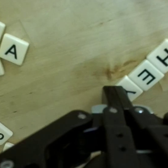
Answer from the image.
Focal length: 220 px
1. If I'm looking through this camera, how far away is pixel [12, 18]? Reply in plain English.
The distance from the camera to pixel [12, 18] is 0.154 m.
2. If I'm looking through this camera, how far away is pixel [158, 10]? Reply in plain English.
The distance from the camera to pixel [158, 10] is 0.147 m.
3. If I'm looking through this camera, how far away is pixel [124, 163]? Reply in plain English.
The distance from the camera to pixel [124, 163] is 0.079 m.
